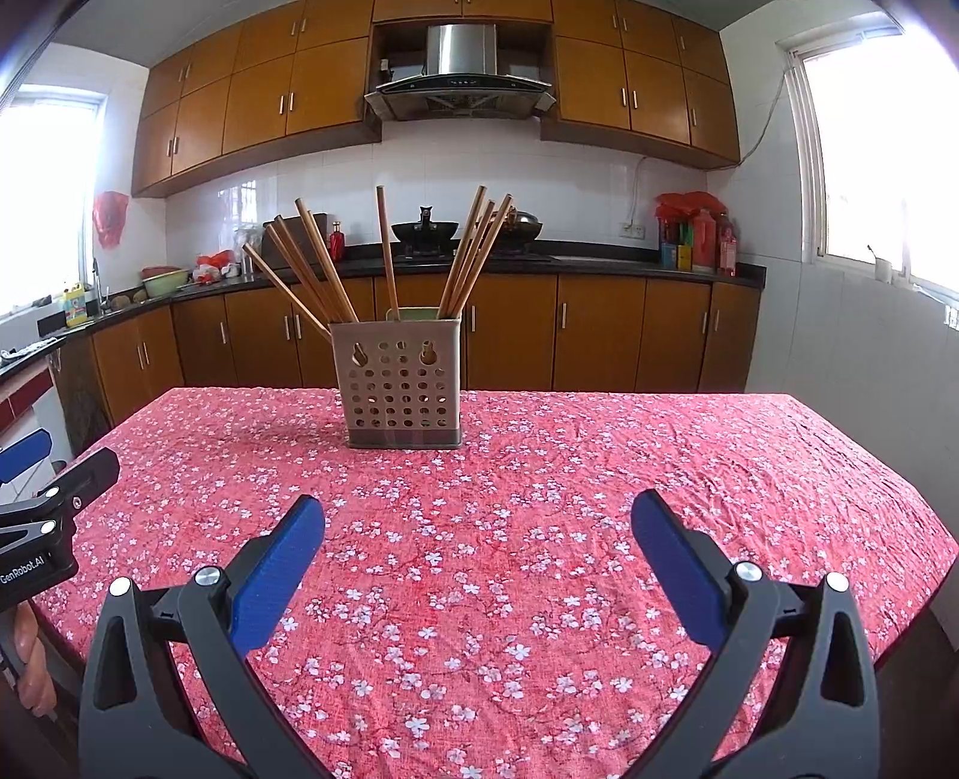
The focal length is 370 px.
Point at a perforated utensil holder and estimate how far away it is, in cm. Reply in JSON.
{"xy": [397, 371], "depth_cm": 36.6}
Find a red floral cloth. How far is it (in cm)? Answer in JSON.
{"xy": [480, 620], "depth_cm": 20.4}
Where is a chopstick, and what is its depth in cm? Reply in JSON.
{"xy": [328, 336], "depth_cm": 36.2}
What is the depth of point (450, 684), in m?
0.159
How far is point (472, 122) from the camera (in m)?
1.663
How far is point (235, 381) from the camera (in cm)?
155.4
